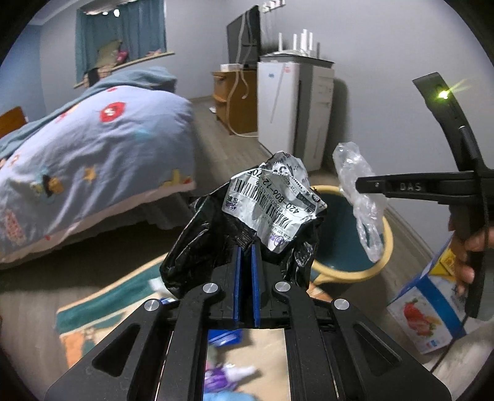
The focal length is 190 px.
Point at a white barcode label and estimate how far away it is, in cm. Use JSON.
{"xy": [270, 201], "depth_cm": 13.7}
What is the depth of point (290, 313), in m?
0.061
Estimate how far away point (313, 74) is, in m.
0.634
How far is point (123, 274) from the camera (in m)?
0.538
